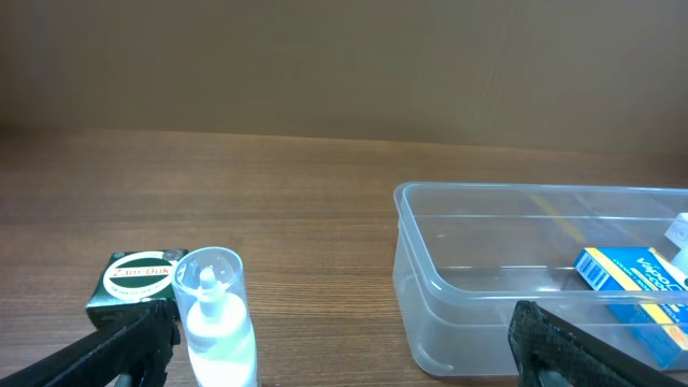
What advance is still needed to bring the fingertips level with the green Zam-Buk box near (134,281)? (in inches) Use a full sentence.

In the gripper's forward direction, the gap from the tips to the green Zam-Buk box measures 5.9 inches.

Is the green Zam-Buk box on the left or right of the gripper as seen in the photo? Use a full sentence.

To center on the green Zam-Buk box, the arm must translate left.

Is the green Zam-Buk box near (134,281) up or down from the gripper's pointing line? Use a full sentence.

For pointing at the green Zam-Buk box near (134,281), the required vertical shift in the tool frame is down.

